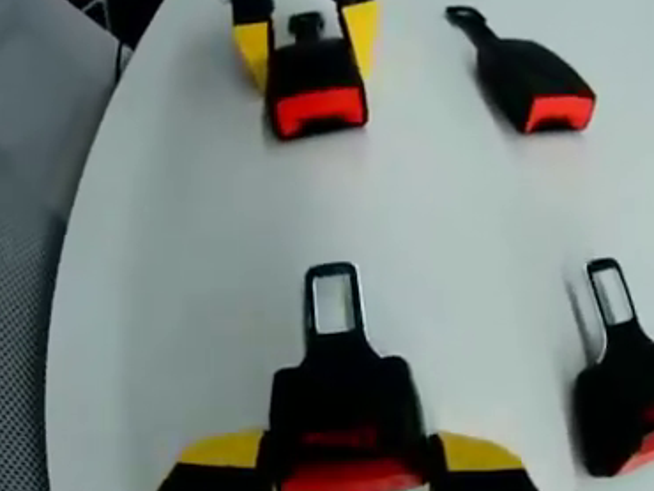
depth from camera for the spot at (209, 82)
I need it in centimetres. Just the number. 24
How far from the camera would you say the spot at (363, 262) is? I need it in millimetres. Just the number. 157
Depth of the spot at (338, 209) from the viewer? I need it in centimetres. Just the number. 17
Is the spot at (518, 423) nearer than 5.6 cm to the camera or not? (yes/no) No.
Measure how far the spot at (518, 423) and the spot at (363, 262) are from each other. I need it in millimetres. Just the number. 92
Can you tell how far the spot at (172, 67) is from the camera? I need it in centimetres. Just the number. 27
